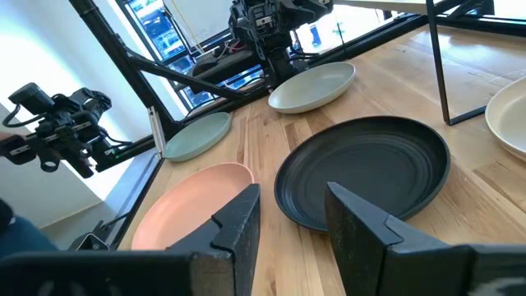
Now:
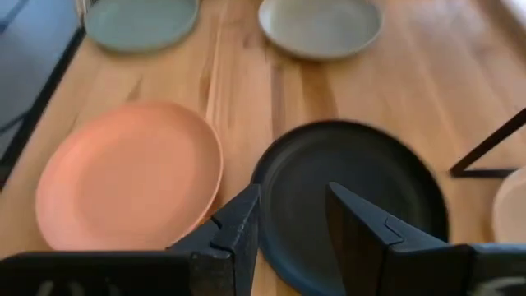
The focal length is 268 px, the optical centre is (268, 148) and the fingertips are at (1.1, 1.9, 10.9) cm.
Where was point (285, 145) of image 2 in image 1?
[297, 155]
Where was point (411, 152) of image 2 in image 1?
[405, 119]
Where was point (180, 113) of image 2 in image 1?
[222, 168]
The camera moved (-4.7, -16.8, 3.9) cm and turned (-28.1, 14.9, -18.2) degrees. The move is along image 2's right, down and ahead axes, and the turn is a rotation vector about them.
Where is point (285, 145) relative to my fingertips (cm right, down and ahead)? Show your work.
Same point in image 1: (297, 155)
Lens distortion: small
With the camera's turn undone = (297, 155) rotated by (28.1, -14.9, 18.2) degrees = (245, 13)
Parallax in y = 13 - 145 = -132 px
Pixels from centre = 13 - 148 = -135 px
Depth = (focal length * move down - pixels from centre * move ahead) / parallax = (268 * (-16.8) - (-135) * 3.9) / (-132) = (-4502.4 - (-526.5)) / (-132) = -3975.9 / (-132) = 30.1 cm
Right of the camera = (x - centre x) * depth / focal length = (285 - 268) * 30.1 / 268 = 1.9 cm
Down from the camera = (y - centre y) * depth / focal length = (145 - 148) * 30.1 / 268 = -0.3 cm
From the fingertips = (right, down, depth) - fingertips = (1.9, -0.3, 30.1) - (1.1, 1.9, 10.9) = (0.8, -2.2, 19.2) cm
Is that point where the fingertips would close? no
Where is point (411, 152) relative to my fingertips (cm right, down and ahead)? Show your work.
Same point in image 1: (405, 119)
Lens distortion: small
With the camera's turn undone = (405, 119) rotated by (28.1, -14.9, 18.2) degrees = (362, 19)
Parallax in y = 19 - 152 = -133 px
Pixels from centre = 19 - 148 = -129 px
Depth = (focal length * move down - pixels from centre * move ahead) / parallax = (268 * (-16.8) - (-129) * 3.9) / (-133) = (-4502.4 - (-503.1)) / (-133) = -3999.3 / (-133) = 30.1 cm
Right of the camera = (x - centre x) * depth / focal length = (411 - 268) * 30.1 / 268 = 16.1 cm
Down from the camera = (y - centre y) * depth / focal length = (152 - 148) * 30.1 / 268 = 0.4 cm
From the fingertips = (right, down, depth) - fingertips = (16.1, 0.4, 30.1) - (1.1, 1.9, 10.9) = (15.0, -1.5, 19.2) cm
Is that point where the fingertips would close? no
